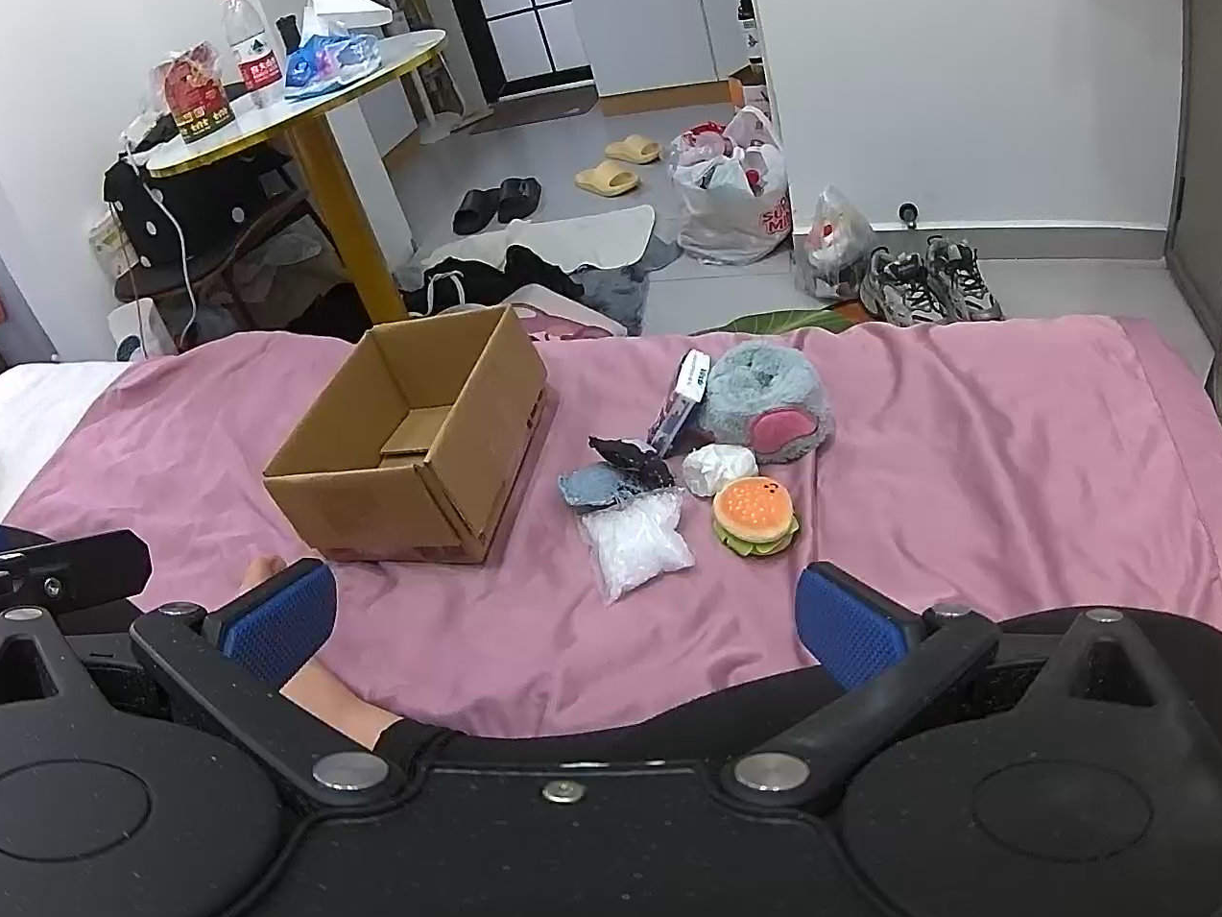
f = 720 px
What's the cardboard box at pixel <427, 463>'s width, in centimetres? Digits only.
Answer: 23.2
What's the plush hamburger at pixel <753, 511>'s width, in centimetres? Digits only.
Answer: 5.1
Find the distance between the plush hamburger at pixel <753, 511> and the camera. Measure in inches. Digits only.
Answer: 17.1
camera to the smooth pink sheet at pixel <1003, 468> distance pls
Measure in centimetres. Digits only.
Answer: 39.9
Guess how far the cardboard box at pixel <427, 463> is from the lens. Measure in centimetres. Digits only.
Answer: 43.7
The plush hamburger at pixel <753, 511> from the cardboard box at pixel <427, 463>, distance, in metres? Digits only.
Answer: 0.205
